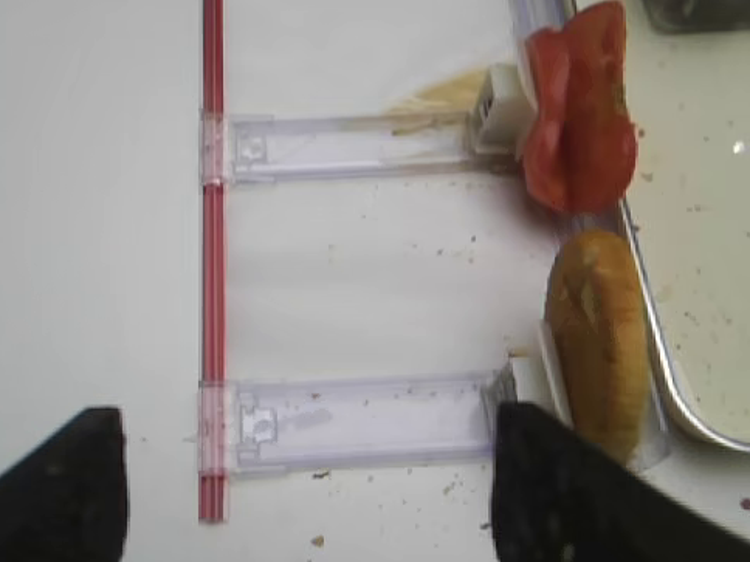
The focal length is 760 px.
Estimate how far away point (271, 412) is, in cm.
32.3
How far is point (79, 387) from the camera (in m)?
0.329
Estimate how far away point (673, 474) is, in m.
0.312
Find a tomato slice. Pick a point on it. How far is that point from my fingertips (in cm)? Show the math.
Where the fingertips would meet: at (311, 458), depth ~ 12.1 cm
Tomato slice: at (577, 178), depth ~ 33.1 cm
Forward = object depth - fingertip depth = 33.1 - 12.1 = 21.0 cm
Right of the fingertips ~ 11.7 cm
Down from the fingertips ~ -7.3 cm
Total distance = sqrt(forward**2 + right**2 + down**2) = sqrt(21.0**2 + 11.7**2 + (-7.3)**2) = 25.1 cm
